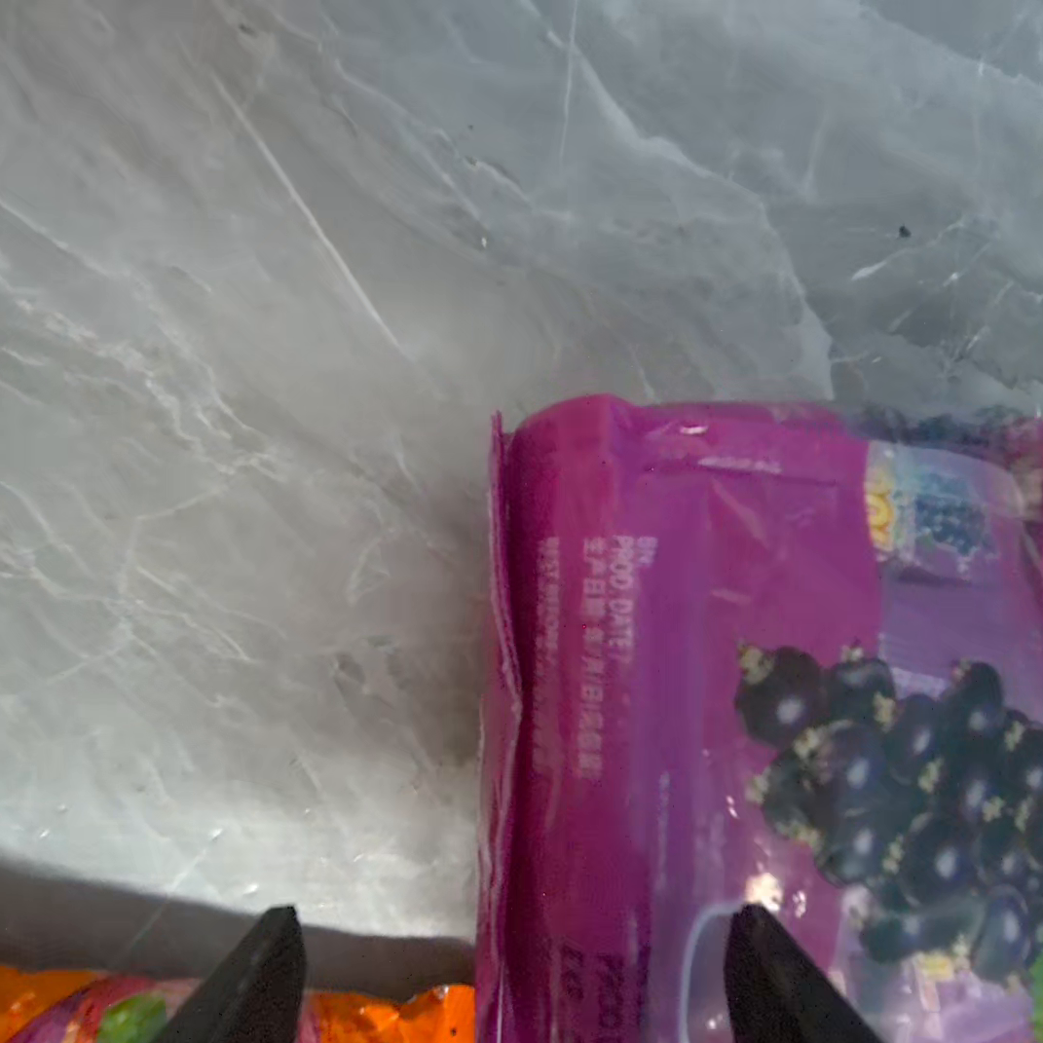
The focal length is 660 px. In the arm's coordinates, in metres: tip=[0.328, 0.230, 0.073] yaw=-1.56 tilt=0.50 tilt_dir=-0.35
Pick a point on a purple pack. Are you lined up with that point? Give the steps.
Purple pack: at (896, 691)
Spot straight below the gripper: (497, 918)
Gap right in the image ~ 0.066 m
Gap up in the image ~ 0.030 m
Image right, in the arm's axes = (cos(yaw), sin(yaw)) = (cos(-1.56), sin(-1.56)) = (0.011, -1.000)
Image up, in the arm's axes = (-sin(yaw), cos(yaw)) = (1.000, 0.011)
Move = gap right * image right + gap up * image up = 0.066 * (0.011, -1.000) + 0.030 * (1.000, 0.011) = (0.031, -0.066) m
Target = tip + move = (0.328, 0.230) + (0.031, -0.066) = (0.359, 0.164) m
Distance to move = sqrt(0.031**2 + (-0.066)**2) = 0.073 m
Lined up (within 0.02 m)? 0.073 >= 0.02, so no
